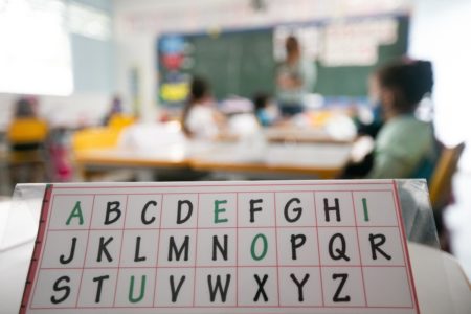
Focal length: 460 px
Input: What's the camera depth reading for the classroom table at [228, 157] (centimetres)?
Output: 312 cm
Input: Between the seated student at [402, 122] and the classroom table at [228, 157], what's the distance (centimetres)?
Output: 113 cm
Input: Identify whichever of the seated student at [402, 122] and pixel [422, 202] lies farther from the camera.
Output: The seated student at [402, 122]
Input: Depth estimate for pixel [177, 231], please. I need it in centimetres.
Output: 126 cm
Input: how far away is pixel [244, 237] from the camera in this shot
I need it in centimetres.
Output: 126 cm
Input: Measure pixel [422, 202] to pixel [177, 231], straight line. I need it in centimetres.
Output: 68 cm
